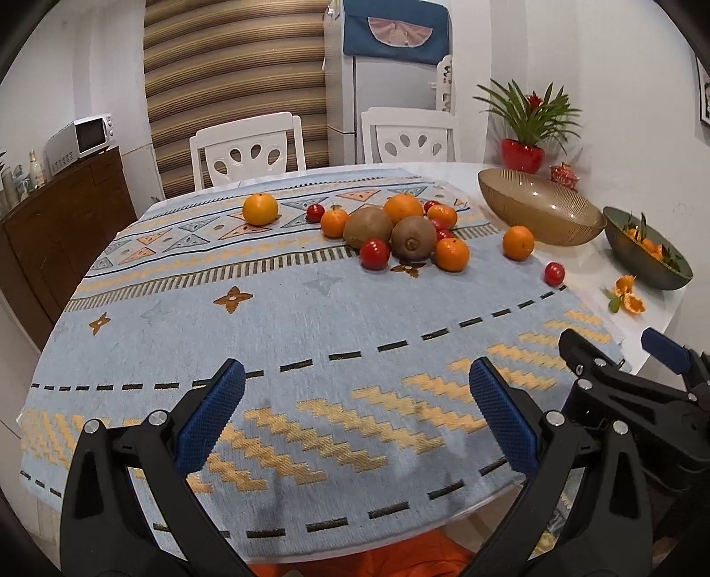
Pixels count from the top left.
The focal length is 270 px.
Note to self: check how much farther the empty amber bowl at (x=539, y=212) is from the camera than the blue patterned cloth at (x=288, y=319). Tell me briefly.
The empty amber bowl at (x=539, y=212) is 2.5 inches farther back.
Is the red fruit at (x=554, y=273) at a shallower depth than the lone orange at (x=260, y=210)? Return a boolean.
True
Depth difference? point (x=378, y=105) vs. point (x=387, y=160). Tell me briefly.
About 11.4 inches.
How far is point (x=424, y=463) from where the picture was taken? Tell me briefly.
Close to 5.6 inches.
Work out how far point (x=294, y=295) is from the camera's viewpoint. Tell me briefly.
Approximately 10.7 inches.
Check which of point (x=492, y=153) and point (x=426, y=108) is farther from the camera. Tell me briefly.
Point (x=426, y=108) is the more distant one.
